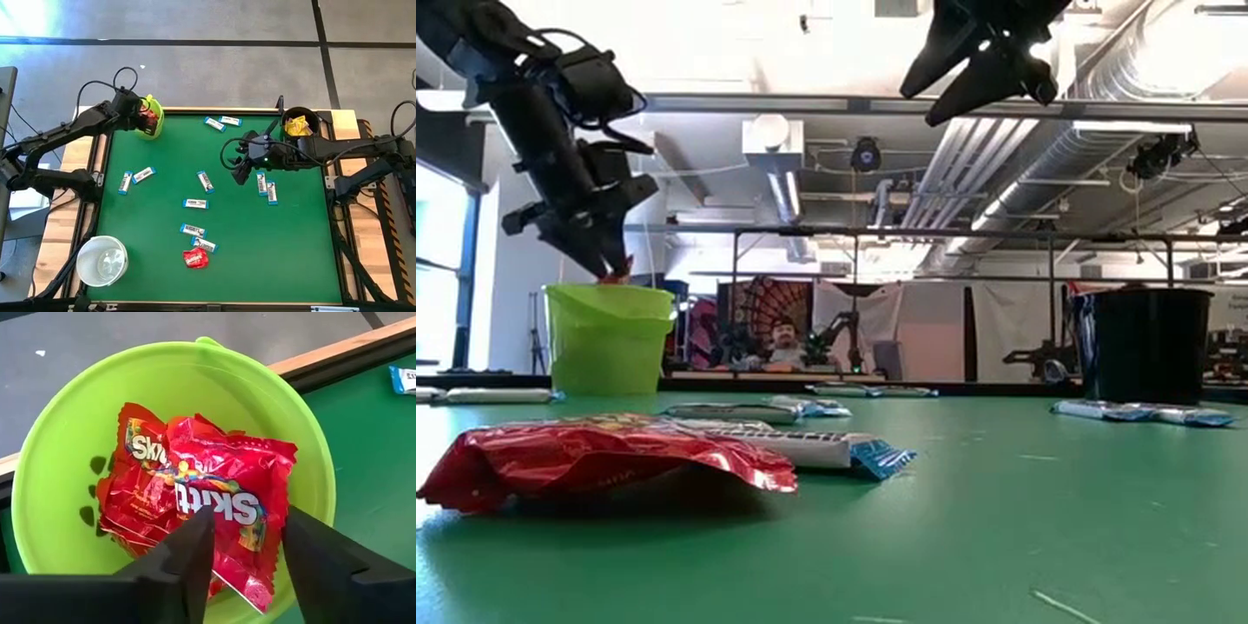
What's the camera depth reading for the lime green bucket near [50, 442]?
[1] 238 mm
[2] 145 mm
[2] 145 mm
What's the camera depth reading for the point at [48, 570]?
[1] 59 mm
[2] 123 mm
[2] 123 mm
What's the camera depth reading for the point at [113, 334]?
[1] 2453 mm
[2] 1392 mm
[2] 1392 mm
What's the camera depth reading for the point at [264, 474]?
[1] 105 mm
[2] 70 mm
[1] 105 mm
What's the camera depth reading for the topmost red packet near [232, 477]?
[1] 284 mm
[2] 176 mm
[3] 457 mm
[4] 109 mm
[4] 109 mm
